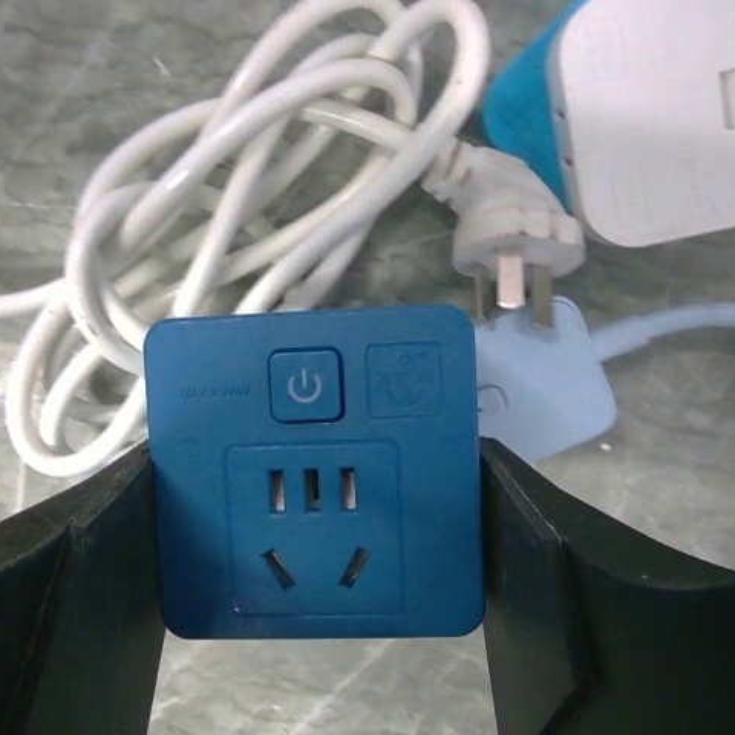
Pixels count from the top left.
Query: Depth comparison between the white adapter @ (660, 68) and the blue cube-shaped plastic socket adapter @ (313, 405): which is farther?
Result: The white adapter lies farther out.
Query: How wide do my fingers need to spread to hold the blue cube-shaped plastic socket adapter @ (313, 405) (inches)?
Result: 2.2in or so.
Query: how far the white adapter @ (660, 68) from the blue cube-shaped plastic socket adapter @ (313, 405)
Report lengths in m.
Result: Just about 0.126m.
